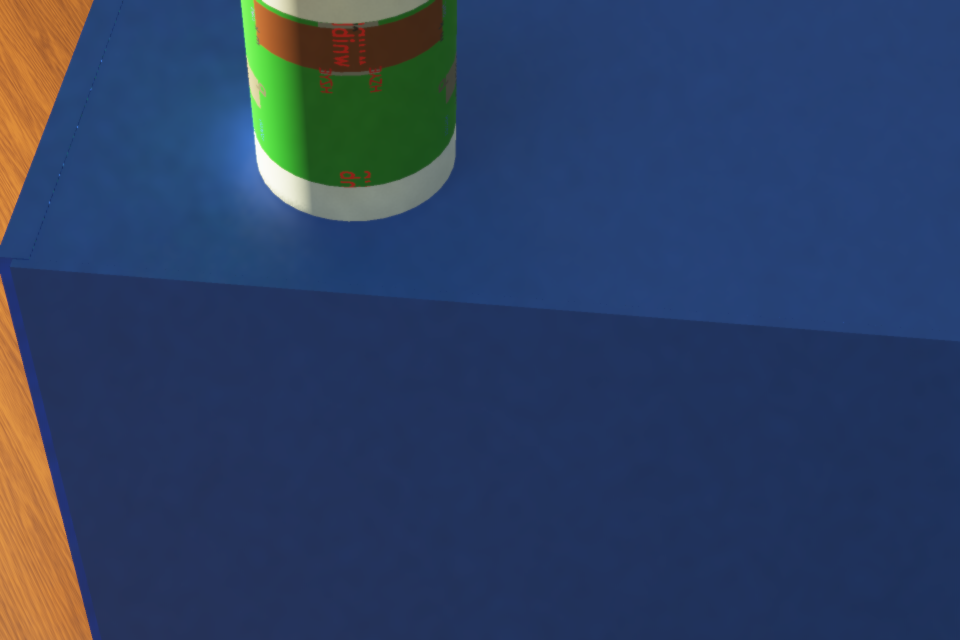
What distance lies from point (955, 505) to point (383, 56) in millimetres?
247

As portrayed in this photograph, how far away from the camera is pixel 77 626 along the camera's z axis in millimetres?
1075

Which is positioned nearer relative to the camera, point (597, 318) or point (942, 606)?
point (597, 318)

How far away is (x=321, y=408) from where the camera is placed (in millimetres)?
618

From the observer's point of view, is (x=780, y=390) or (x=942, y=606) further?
(x=942, y=606)

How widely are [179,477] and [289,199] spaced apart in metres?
0.12

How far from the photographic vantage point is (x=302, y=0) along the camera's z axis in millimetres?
535

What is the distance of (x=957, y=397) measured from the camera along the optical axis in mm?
584

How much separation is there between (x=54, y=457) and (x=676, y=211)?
0.24 m

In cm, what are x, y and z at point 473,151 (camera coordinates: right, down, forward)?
(-0.2, -5.6, 62.1)

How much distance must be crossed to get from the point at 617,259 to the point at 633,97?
0.08 m

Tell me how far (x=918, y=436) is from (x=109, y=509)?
0.29 meters

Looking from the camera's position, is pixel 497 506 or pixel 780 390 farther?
pixel 497 506

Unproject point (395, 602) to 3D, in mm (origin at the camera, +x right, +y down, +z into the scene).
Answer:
(-32, 106, 698)

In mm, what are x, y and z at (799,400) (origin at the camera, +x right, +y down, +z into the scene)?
(102, 26, 593)

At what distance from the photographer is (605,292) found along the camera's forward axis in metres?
0.58

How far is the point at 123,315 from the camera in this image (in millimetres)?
593

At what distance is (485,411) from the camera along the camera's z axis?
24.06 inches

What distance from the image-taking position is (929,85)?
0.65m

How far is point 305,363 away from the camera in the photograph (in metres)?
0.60

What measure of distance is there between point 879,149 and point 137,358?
0.843 feet
